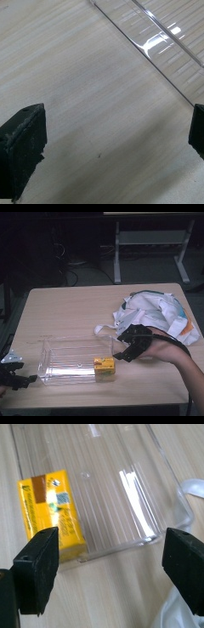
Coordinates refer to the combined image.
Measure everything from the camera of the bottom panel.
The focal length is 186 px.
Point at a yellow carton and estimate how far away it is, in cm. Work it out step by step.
Location: (49, 515)
Edges: (24, 525), (75, 511)
Size in the image = sqrt((75 - 24)^2 + (525 - 511)^2) = 53 px
Real size ≈ 4.1 cm
Distance from the camera = focal length * real size / size in the image = 186 * 4.1 / 53 = 14.4 cm
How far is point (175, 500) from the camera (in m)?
0.270
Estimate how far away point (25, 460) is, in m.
0.278
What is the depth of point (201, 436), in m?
0.307
